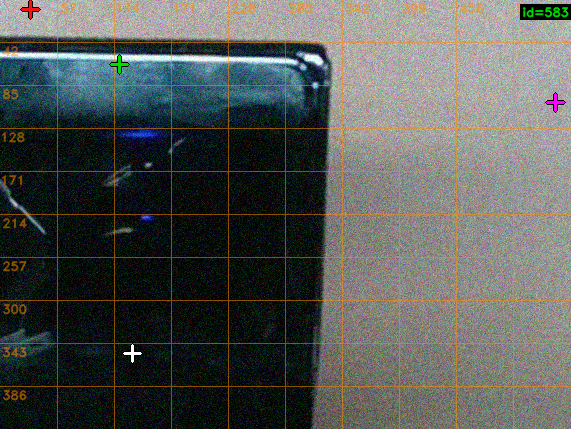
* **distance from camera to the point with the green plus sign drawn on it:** 13 centimeters
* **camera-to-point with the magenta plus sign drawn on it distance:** 22 centimeters
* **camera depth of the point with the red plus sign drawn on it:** 17 centimeters
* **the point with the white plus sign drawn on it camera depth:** 13 centimeters
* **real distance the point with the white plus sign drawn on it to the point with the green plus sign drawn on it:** 5 centimeters
